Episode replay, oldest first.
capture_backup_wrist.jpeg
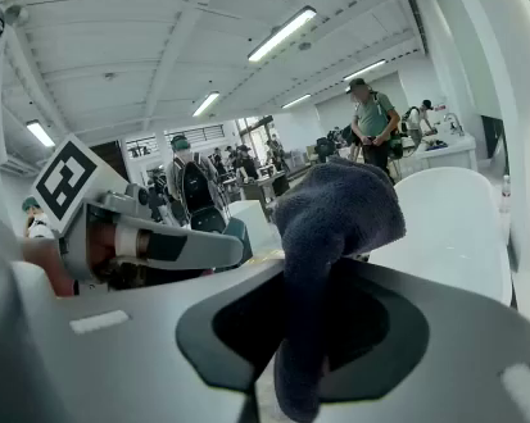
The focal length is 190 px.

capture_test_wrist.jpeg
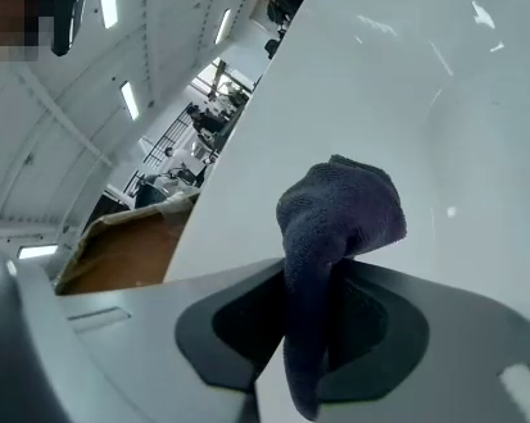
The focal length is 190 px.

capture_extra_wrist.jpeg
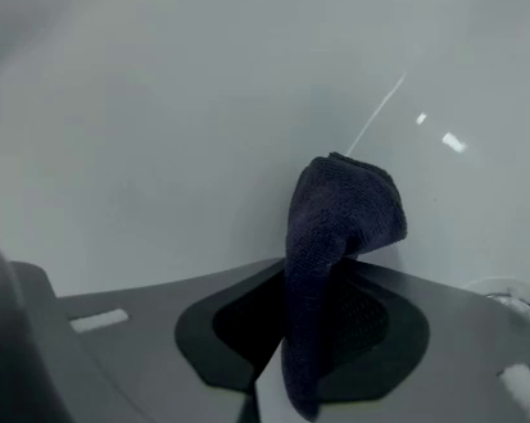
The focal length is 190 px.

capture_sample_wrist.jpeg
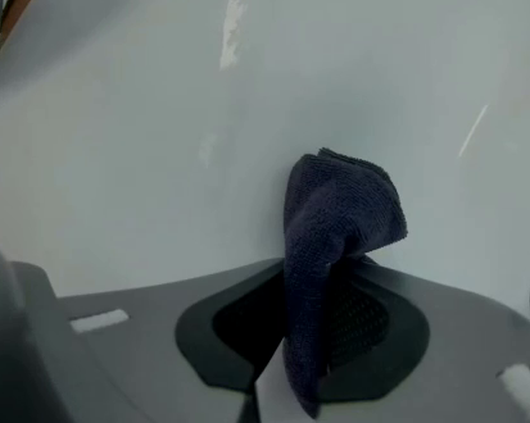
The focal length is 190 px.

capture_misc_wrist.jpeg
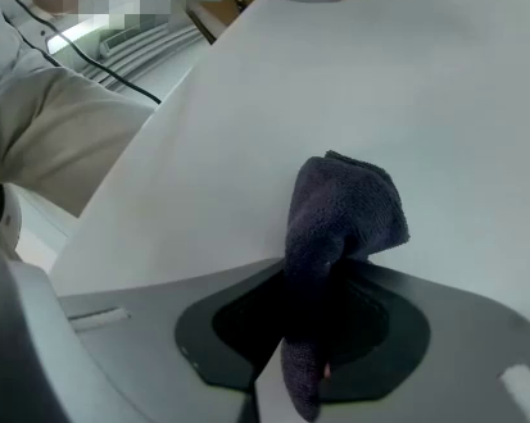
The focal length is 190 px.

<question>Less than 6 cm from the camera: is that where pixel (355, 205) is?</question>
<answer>No.</answer>
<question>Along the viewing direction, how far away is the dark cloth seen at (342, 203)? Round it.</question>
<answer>Roughly 9 cm from the viewpoint.</answer>
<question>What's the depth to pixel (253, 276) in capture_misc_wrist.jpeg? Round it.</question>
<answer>It's about 9 cm away.</answer>
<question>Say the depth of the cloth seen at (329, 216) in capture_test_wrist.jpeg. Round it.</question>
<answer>About 9 cm.</answer>
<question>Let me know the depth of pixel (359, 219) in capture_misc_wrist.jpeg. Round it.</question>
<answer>It's 8 cm away.</answer>
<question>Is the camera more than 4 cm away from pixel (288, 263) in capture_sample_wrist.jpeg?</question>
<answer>Yes.</answer>
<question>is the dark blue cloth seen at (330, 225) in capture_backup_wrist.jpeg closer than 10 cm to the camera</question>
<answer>Yes.</answer>
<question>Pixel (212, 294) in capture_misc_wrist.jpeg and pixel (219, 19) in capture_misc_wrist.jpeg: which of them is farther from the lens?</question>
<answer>Looks like pixel (219, 19) in capture_misc_wrist.jpeg.</answer>
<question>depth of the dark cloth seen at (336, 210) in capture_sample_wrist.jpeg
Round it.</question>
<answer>Estimated at 8 cm.</answer>
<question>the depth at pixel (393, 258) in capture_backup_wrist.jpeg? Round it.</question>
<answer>100 cm.</answer>
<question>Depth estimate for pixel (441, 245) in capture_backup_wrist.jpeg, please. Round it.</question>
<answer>It's roughly 103 cm from the lens.</answer>
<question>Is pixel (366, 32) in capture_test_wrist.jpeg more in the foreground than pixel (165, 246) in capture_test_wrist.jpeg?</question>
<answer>No.</answer>
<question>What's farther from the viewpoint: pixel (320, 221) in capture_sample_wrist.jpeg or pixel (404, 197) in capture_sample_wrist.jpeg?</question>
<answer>Pixel (404, 197) in capture_sample_wrist.jpeg is deeper.</answer>
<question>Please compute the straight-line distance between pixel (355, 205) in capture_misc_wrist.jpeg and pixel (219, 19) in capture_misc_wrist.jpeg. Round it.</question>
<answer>My estimate is 34 cm.</answer>
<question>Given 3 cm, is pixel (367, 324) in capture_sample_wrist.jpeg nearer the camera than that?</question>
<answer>No.</answer>
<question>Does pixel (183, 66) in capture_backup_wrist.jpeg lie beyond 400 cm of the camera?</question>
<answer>No.</answer>
